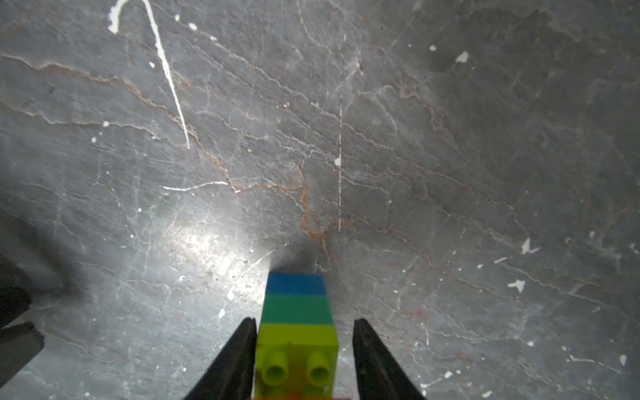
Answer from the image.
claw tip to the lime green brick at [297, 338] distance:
0.011 metres
